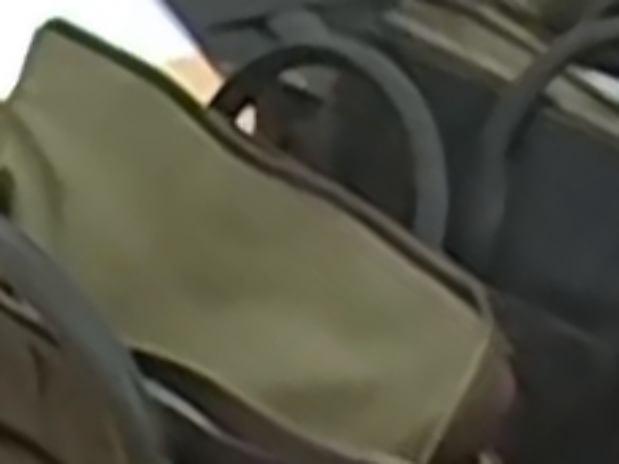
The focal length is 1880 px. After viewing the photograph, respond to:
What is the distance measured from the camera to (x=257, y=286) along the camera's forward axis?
2.146 ft

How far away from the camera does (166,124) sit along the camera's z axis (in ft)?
2.166

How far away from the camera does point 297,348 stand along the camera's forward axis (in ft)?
2.123

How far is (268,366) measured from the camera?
2.147 ft

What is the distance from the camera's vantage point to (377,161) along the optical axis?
70.9cm

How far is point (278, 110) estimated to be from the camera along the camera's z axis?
2.382ft

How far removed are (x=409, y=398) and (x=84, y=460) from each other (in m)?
0.110

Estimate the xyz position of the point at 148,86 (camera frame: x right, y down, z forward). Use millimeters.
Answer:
(-57, -51, 660)

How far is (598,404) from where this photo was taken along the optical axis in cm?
66.4

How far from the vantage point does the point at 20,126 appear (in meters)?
0.679

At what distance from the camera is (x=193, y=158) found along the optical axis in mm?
656

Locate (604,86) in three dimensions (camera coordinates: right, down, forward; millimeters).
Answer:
(109, -54, 716)

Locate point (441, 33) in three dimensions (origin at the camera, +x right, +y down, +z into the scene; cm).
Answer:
(4.8, -7.3, 70.2)

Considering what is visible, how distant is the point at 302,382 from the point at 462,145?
100 mm
